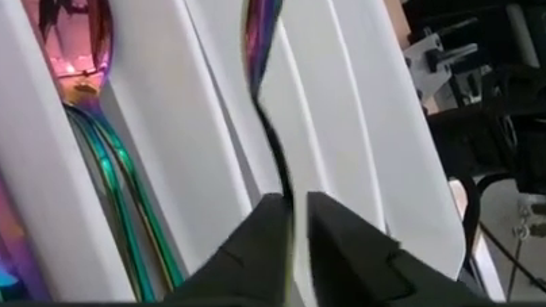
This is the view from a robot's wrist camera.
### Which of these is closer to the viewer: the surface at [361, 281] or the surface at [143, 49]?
the surface at [361, 281]

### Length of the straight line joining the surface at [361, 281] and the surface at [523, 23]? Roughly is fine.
78 cm

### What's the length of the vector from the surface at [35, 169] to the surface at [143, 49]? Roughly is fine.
7 cm

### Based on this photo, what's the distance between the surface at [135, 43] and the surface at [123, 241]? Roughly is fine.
8 cm

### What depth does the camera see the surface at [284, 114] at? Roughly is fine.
21 cm

